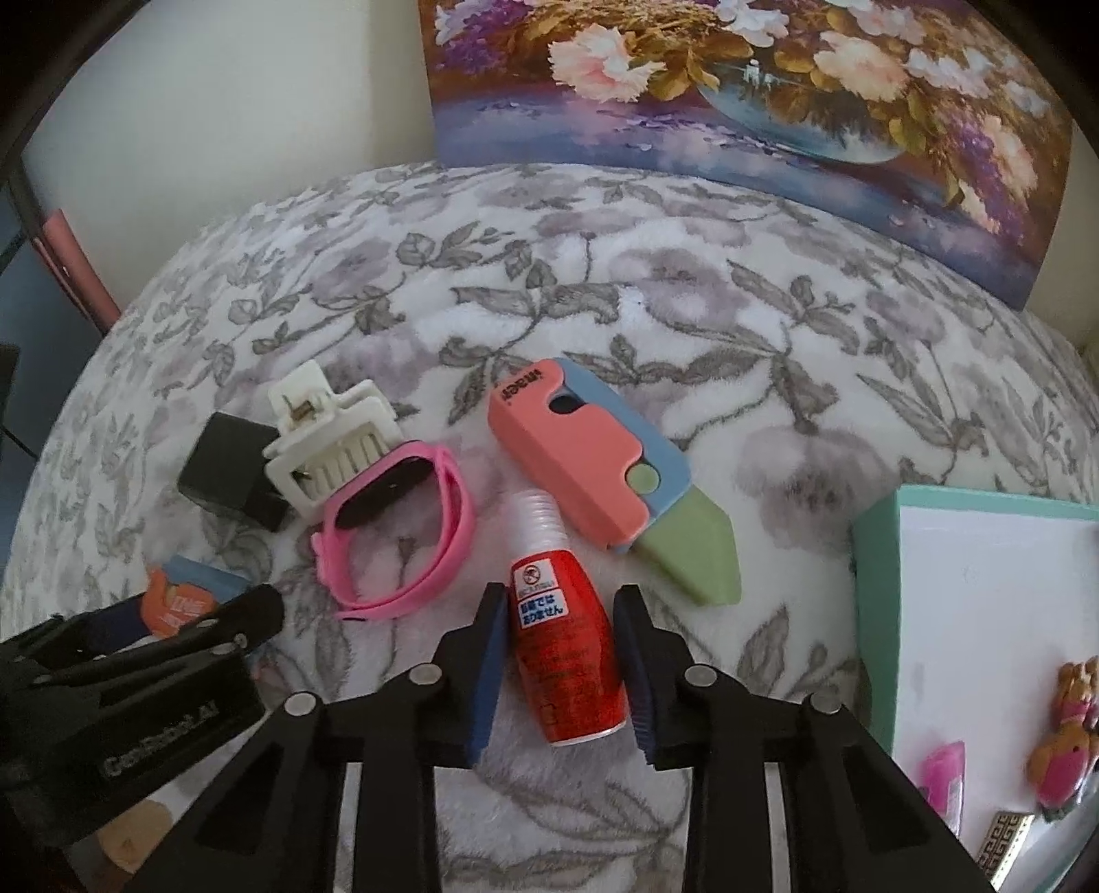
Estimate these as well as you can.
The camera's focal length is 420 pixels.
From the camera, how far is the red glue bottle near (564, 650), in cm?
10.3
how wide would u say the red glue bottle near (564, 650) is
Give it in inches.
1.0
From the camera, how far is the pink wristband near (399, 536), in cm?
14.4
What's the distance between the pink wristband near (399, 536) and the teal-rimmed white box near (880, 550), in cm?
16.6
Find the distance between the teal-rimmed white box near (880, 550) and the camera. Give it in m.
0.106
